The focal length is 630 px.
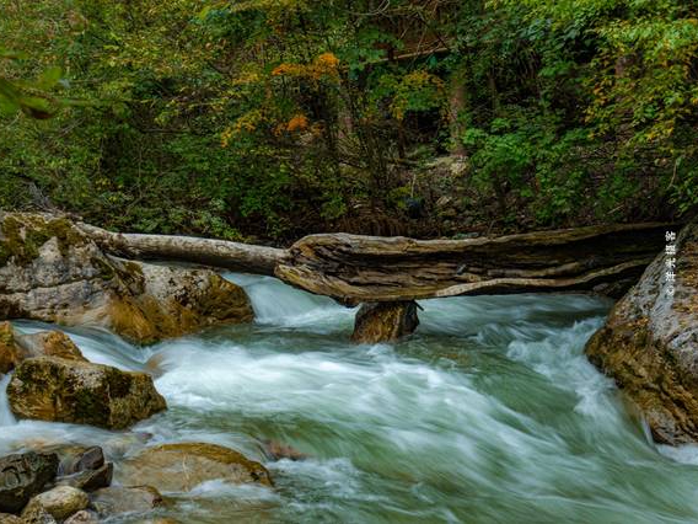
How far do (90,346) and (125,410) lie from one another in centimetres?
209

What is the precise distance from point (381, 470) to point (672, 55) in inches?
163

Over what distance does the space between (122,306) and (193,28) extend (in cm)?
579

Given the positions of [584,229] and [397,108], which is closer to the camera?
[584,229]

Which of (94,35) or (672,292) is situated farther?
(94,35)

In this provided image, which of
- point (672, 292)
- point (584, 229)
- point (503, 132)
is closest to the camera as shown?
point (672, 292)

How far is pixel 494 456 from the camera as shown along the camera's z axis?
5172 millimetres

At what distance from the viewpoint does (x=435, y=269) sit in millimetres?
7439

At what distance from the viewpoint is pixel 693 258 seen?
6266 mm

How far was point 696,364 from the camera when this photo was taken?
5088 mm

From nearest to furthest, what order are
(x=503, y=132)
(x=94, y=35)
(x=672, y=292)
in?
(x=672, y=292) → (x=503, y=132) → (x=94, y=35)

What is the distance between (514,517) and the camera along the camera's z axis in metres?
4.17

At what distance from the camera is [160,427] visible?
4.89 metres

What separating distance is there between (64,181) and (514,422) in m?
8.48

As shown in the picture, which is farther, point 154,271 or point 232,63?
point 232,63

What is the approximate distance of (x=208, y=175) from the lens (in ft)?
38.4

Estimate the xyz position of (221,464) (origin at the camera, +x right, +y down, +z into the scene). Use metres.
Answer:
(-0.84, 1.34, 4.13)

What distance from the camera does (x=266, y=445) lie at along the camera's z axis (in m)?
4.80

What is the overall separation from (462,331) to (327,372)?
2.34 metres

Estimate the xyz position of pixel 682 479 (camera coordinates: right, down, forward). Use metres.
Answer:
(2.46, 1.60, 4.65)

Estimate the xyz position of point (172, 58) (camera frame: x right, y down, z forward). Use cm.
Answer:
(-296, -342, 1045)

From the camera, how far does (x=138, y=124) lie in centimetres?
1199

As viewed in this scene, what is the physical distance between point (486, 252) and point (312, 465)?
376 cm
